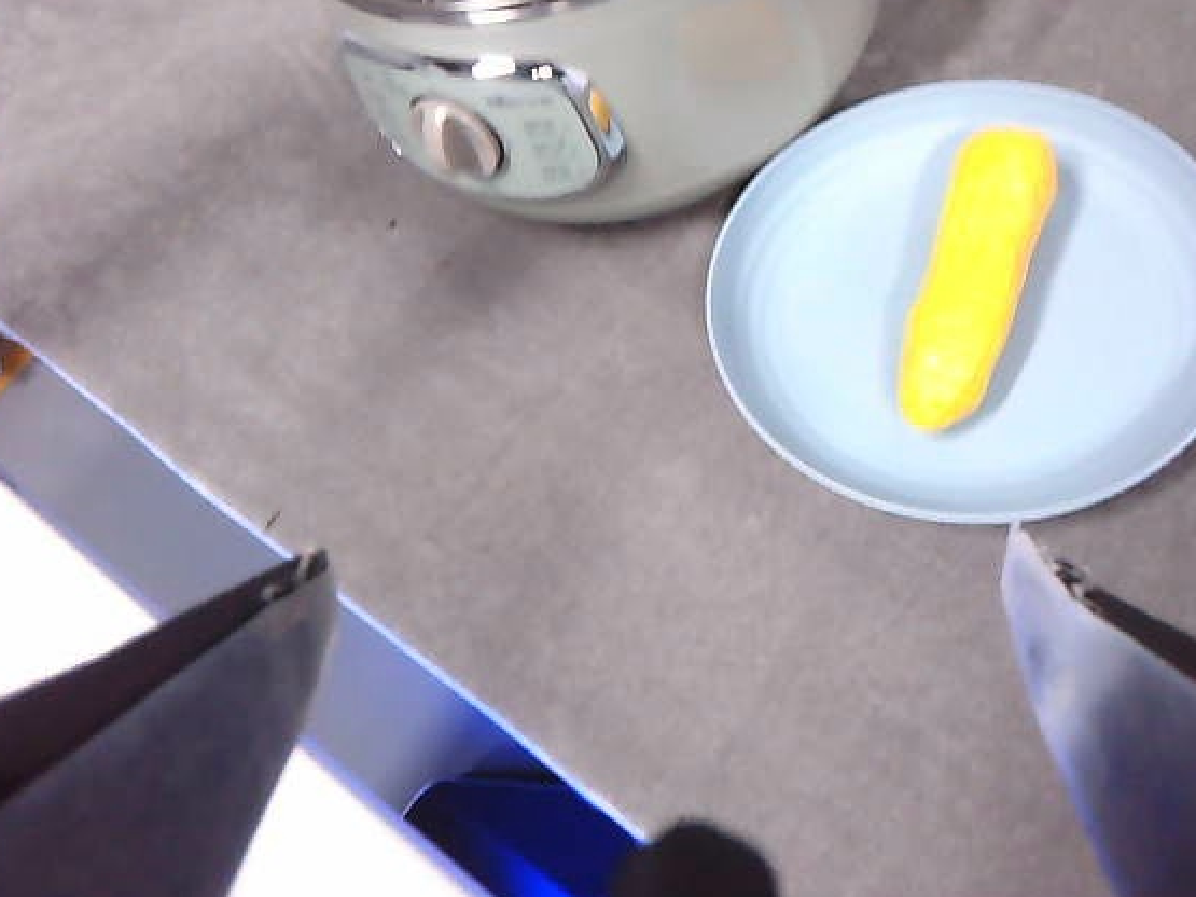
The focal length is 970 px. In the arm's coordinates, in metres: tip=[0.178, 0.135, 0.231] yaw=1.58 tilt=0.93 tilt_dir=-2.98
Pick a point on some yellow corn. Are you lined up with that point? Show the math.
Yellow corn: at (998, 197)
Spot straight below the gripper: (799, 808)
Error right in the image ~ 0.091 m
Error up in the image ~ 0.204 m
Image right, in the arm's axes = (cos(yaw), sin(yaw)) = (cos(1.58), sin(1.58)) = (-0.009, 1.000)
Image up, in the arm's axes = (-sin(yaw), cos(yaw)) = (-1.000, -0.009)
Move = error right * image right + error up * image up = 0.091 * (-0.009, 1.000) + 0.204 * (-1.000, -0.009) = (-0.205, 0.089) m
Target = tip + move = (0.178, 0.135) + (-0.205, 0.089) = (-0.027, 0.224) m
Length of the move = sqrt((-0.205)**2 + 0.089**2) = 0.223 m
Lined up (within 0.02 m)? 0.223 >= 0.02, so no
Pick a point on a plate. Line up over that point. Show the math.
Plate: at (1123, 356)
Spot straight below the gripper: (799, 808)
Error right in the image ~ 0.130 m
Error up in the image ~ 0.152 m
Image right, in the arm's axes = (cos(yaw), sin(yaw)) = (cos(1.58), sin(1.58)) = (-0.009, 1.000)
Image up, in the arm's axes = (-sin(yaw), cos(yaw)) = (-1.000, -0.009)
Move = error right * image right + error up * image up = 0.130 * (-0.009, 1.000) + 0.152 * (-1.000, -0.009) = (-0.153, 0.129) m
Target = tip + move = (0.178, 0.135) + (-0.153, 0.129) = (0.025, 0.264) m
Length of the move = sqrt((-0.153)**2 + 0.129**2) = 0.200 m
Lined up before moving (within 0.02 m)? 0.200 >= 0.02, so no
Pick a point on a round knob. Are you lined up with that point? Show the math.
Round knob: at (462, 143)
Spot straight below the gripper: (799, 808)
Error right in the image ~ -0.111 m
Error up in the image ~ 0.229 m
Image right, in the arm's axes = (cos(yaw), sin(yaw)) = (cos(1.58), sin(1.58)) = (-0.009, 1.000)
Image up, in the arm's axes = (-sin(yaw), cos(yaw)) = (-1.000, -0.009)
Move = error right * image right + error up * image up = -0.111 * (-0.009, 1.000) + 0.229 * (-1.000, -0.009) = (-0.228, -0.113) m
Target = tip + move = (0.178, 0.135) + (-0.228, -0.113) = (-0.050, 0.022) m
Length of the move = sqrt((-0.228)**2 + (-0.113)**2) = 0.254 m
Lined up (within 0.02 m)? 0.254 >= 0.02, so no
